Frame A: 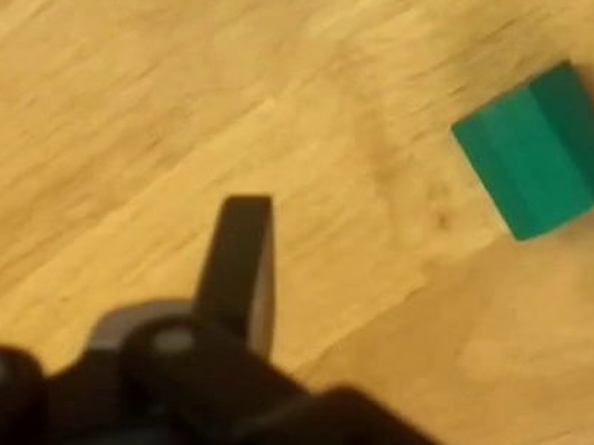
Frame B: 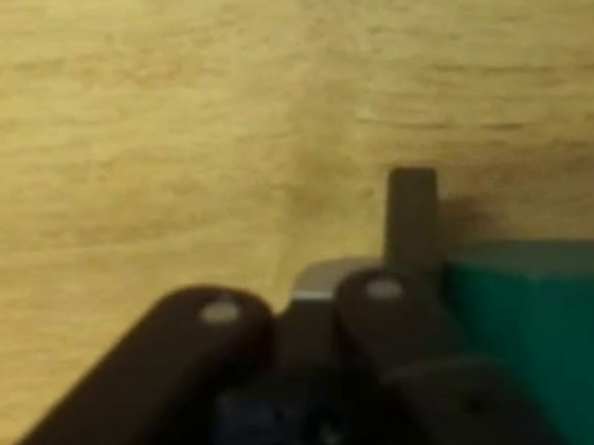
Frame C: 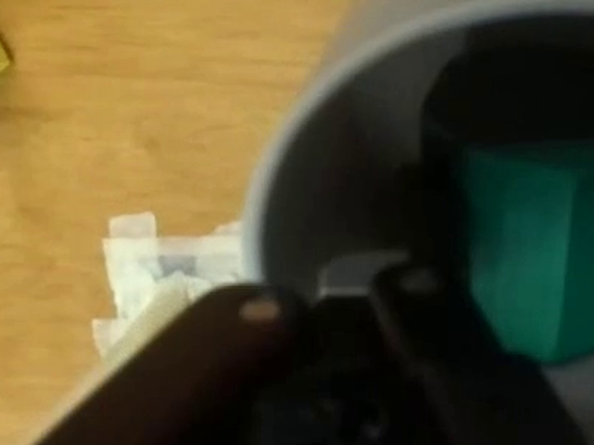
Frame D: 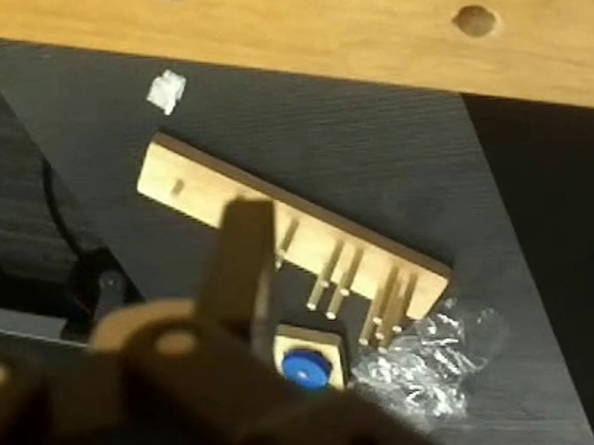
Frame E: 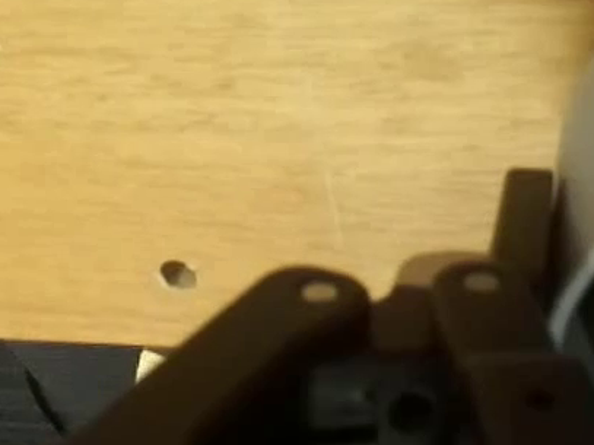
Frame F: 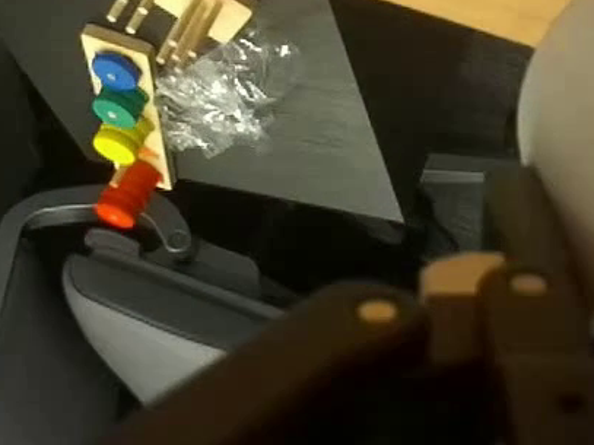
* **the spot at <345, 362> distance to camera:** 0.112 m
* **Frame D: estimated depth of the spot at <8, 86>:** 0.713 m
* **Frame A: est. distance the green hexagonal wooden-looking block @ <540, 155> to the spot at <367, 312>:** 0.089 m
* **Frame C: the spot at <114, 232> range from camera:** 0.251 m
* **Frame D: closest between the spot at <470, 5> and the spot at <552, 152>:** the spot at <470, 5>
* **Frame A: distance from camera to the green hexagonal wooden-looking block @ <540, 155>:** 0.279 m
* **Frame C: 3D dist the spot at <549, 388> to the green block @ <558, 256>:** 0.058 m
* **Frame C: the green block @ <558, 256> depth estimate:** 0.154 m
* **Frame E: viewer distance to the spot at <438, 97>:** 0.200 m
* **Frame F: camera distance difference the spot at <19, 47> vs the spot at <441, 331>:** 0.724 m
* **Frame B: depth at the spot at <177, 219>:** 0.186 m
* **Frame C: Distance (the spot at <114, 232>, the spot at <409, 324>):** 0.143 m
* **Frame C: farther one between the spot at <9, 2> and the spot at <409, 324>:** the spot at <9, 2>
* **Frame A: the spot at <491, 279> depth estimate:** 0.329 m
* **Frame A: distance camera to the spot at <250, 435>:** 0.095 m
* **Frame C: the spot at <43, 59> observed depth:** 0.249 m
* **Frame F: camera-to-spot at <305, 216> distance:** 1.421 m
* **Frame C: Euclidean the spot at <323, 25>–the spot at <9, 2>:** 0.080 m
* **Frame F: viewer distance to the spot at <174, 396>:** 0.108 m
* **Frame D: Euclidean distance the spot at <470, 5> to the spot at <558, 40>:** 0.023 m
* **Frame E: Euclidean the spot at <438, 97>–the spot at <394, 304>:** 0.083 m
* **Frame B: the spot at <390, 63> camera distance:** 0.176 m
